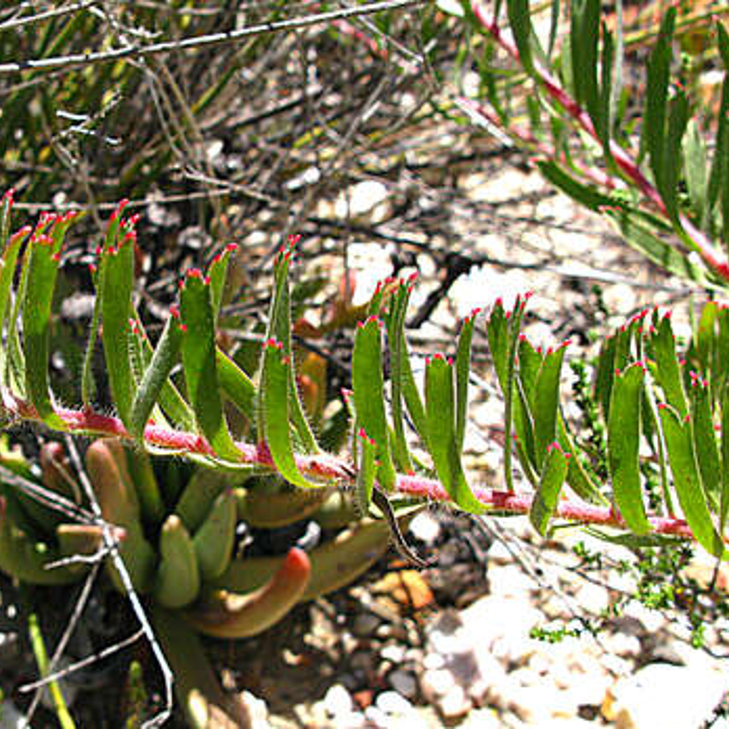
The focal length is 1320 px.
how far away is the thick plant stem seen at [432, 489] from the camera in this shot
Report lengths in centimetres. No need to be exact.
41 centimetres.
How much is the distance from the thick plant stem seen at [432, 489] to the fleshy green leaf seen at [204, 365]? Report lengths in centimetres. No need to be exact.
8 centimetres.
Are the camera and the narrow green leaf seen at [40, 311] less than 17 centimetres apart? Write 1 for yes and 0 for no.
0
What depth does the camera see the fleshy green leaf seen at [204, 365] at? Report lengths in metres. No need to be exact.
0.38 metres.
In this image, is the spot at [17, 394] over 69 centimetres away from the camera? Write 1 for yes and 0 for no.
0
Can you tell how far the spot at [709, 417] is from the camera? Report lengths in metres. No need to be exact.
0.42 metres.
